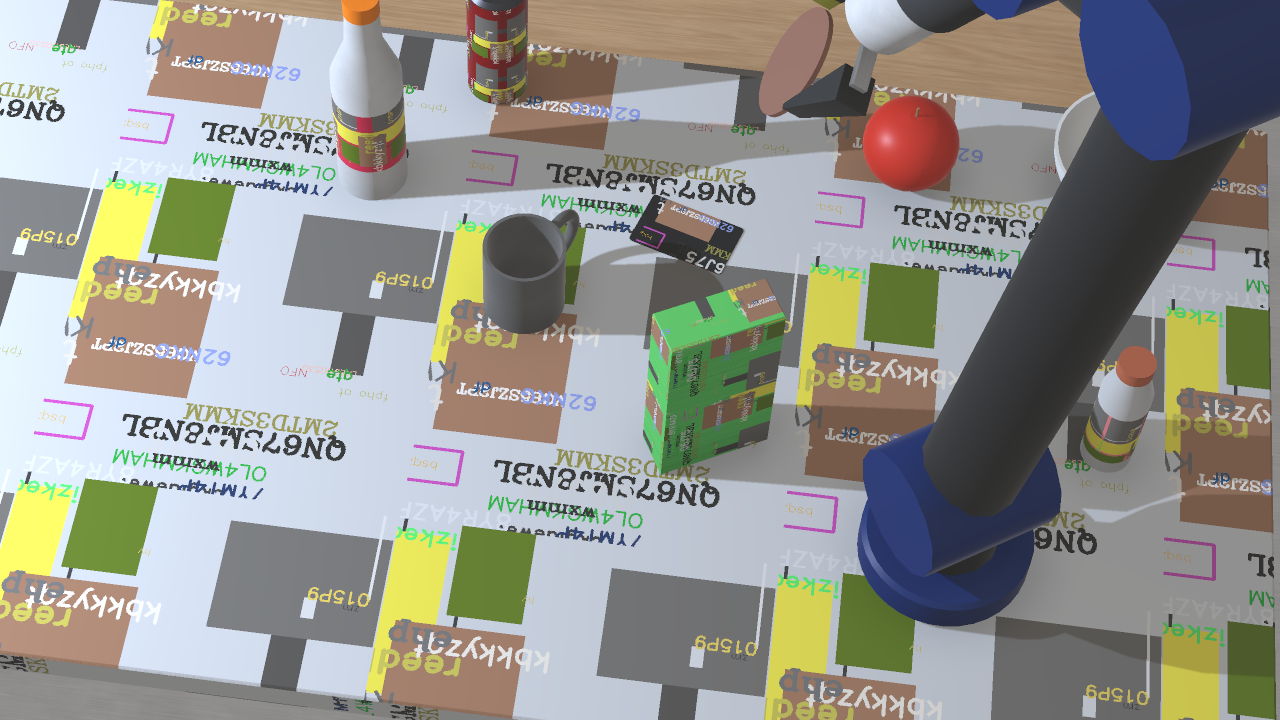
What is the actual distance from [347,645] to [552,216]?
0.443 metres

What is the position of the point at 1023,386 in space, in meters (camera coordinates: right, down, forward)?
(0.257, 0.018, 1.757)

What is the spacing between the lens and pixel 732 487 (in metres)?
2.121

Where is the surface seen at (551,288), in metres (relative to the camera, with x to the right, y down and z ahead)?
(-0.073, -0.059, 2.153)

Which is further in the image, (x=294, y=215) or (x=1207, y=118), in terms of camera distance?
(x=294, y=215)

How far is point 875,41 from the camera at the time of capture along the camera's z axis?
1.868 metres

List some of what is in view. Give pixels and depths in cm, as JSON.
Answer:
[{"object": "coaster", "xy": [796, 60], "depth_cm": 198.4}, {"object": "bottle", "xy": [368, 106], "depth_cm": 215.6}]

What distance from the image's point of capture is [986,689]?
2031 mm

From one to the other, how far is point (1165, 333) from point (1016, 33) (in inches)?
18.48

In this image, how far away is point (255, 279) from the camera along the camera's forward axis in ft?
7.262

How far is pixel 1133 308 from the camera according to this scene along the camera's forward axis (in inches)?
65.53

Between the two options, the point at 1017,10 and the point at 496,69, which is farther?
the point at 496,69

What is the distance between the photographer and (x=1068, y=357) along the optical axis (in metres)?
1.705

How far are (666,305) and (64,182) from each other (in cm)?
53.2

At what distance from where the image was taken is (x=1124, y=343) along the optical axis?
7.263ft

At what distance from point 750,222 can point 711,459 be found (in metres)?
0.243

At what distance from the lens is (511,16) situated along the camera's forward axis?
2.228 m

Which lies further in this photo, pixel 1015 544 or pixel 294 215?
pixel 294 215
